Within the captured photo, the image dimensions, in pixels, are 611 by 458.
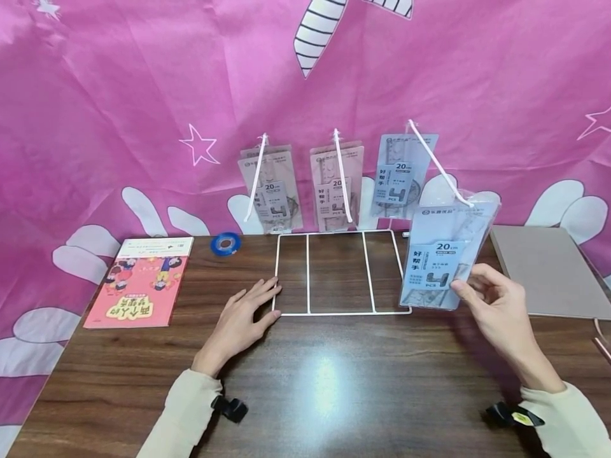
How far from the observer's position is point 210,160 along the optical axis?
18.92 inches

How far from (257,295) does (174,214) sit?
27.1cm

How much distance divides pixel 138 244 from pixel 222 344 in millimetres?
381

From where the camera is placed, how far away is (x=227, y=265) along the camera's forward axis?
63.6cm

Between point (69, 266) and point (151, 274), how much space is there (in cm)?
14.3

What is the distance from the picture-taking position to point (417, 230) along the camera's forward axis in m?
0.360

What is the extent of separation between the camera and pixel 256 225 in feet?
2.154

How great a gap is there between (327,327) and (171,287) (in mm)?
331

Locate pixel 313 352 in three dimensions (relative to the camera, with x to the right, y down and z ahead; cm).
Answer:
(1.3, 23.5, 50.3)

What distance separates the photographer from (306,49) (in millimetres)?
340

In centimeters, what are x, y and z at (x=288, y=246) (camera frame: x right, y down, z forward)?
(-3.8, 4.4, 65.6)

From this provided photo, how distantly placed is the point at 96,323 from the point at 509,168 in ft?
2.666

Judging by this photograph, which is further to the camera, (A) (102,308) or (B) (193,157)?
(A) (102,308)

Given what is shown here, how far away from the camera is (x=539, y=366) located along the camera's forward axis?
1.181ft

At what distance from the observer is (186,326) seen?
550mm

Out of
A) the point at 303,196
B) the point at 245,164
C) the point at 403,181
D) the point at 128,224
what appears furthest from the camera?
the point at 128,224

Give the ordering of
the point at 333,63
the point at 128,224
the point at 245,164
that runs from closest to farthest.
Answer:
the point at 333,63
the point at 245,164
the point at 128,224

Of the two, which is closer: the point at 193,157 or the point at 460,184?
the point at 193,157

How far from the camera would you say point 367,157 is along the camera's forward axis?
0.516 m

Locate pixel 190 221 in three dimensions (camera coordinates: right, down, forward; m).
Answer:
(-0.256, -0.018, 0.644)

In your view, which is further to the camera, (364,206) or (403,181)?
(364,206)

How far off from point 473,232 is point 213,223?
1.677 ft

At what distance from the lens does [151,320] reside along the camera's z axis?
554 mm
